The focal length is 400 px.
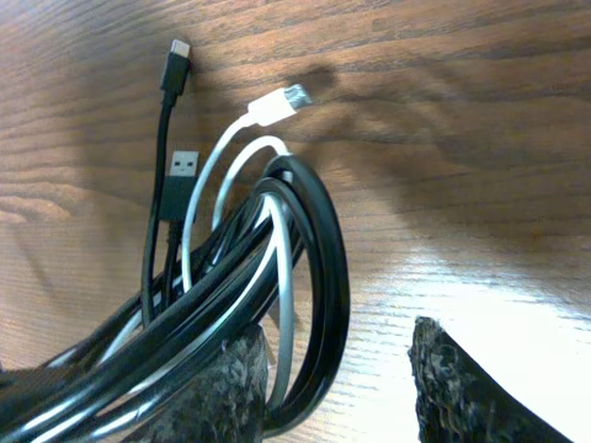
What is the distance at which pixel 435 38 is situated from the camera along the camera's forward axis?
0.438 feet

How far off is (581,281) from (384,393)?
0.268ft

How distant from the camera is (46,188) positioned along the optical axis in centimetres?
28.9

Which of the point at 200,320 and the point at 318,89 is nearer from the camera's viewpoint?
the point at 200,320

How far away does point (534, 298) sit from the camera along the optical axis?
0.398ft

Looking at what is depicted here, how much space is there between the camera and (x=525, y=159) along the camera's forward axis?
0.12 metres

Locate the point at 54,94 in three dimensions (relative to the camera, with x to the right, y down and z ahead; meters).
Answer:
(-0.157, -0.084, 0.274)

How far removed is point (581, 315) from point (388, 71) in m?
0.10

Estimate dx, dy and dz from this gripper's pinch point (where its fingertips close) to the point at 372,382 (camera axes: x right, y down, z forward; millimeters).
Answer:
(23, 29, 62)

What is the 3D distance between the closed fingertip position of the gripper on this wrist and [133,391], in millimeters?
54

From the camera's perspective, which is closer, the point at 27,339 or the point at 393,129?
the point at 393,129

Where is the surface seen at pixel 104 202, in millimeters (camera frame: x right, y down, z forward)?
(-115, -12, 251)

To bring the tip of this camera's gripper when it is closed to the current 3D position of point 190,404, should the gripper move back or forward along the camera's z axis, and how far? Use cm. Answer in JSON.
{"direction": "back", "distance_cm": 3.1}

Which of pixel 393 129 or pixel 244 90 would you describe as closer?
pixel 393 129

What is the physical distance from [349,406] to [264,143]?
4.56 inches

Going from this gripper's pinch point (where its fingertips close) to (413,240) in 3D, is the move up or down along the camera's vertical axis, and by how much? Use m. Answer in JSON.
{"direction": "up", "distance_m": 0.027}

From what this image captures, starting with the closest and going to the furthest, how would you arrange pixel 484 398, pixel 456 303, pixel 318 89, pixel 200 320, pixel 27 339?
pixel 484 398 → pixel 200 320 → pixel 456 303 → pixel 318 89 → pixel 27 339

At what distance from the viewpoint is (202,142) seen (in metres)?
0.20

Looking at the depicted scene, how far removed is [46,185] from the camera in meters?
0.29

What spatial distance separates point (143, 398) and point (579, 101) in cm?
14.8

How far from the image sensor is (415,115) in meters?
0.14

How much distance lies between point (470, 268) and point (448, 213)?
0.02 metres

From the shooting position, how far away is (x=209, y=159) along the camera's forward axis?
0.611ft

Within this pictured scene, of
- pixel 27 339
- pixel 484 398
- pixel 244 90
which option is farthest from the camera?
pixel 27 339

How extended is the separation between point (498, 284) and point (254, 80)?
0.429ft

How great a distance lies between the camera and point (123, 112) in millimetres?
234

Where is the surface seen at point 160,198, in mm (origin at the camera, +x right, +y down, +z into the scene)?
(-66, -11, 205)
